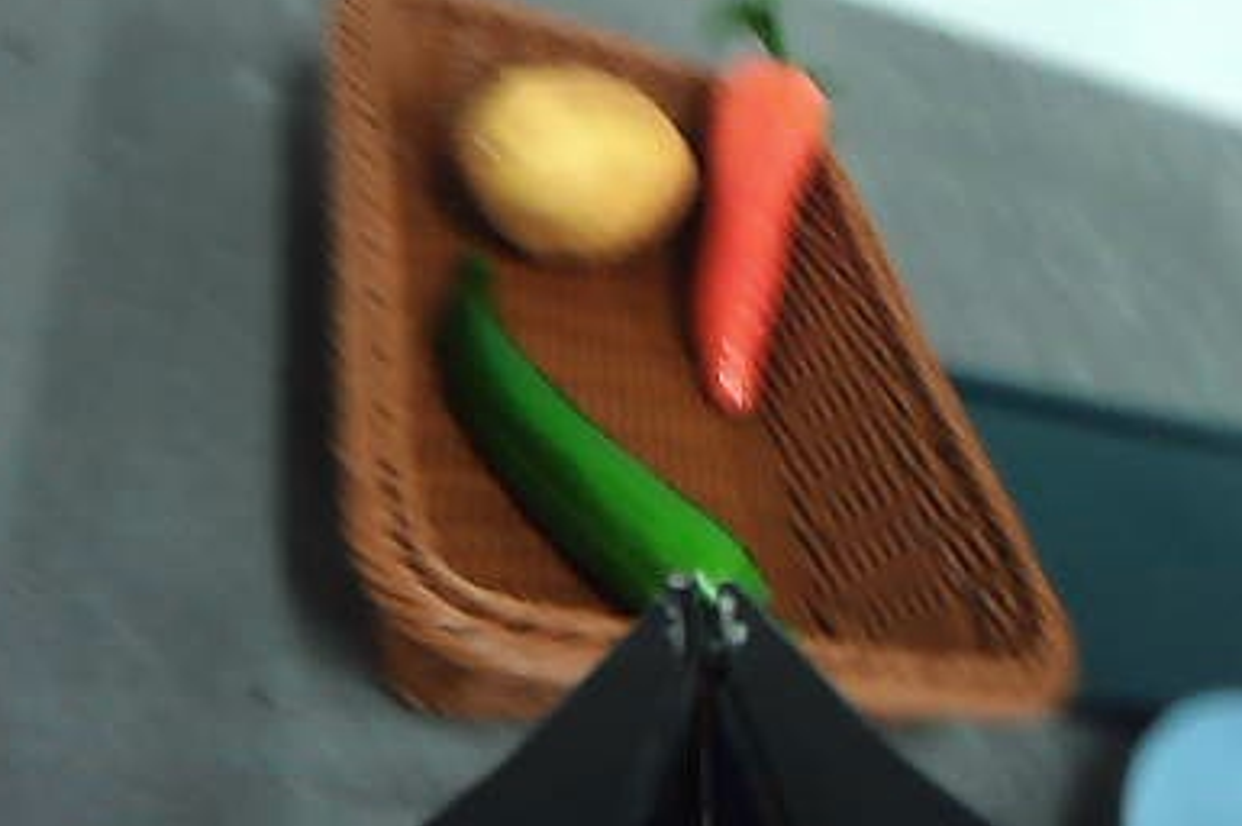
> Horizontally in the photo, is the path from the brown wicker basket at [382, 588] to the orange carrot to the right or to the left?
Right.
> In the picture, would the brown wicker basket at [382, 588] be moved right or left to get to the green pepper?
Right.
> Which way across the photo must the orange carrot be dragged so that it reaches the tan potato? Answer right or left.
Left.
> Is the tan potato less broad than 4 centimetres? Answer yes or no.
No.
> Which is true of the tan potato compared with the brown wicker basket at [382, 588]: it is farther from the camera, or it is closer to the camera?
Farther.
